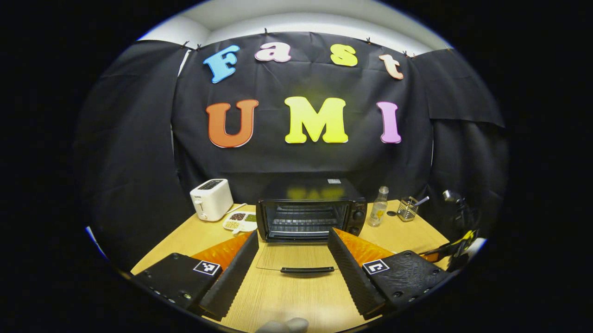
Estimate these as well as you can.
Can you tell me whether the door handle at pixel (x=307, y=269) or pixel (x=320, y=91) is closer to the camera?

Looks like the door handle at pixel (x=307, y=269).

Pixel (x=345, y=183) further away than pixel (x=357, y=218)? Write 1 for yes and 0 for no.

1

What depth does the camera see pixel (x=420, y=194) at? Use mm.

The camera is 824mm from pixel (x=420, y=194).

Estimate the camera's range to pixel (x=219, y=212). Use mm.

Pixel (x=219, y=212) sits about 582mm away.

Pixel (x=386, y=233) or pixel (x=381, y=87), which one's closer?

The nearer one is pixel (x=386, y=233).

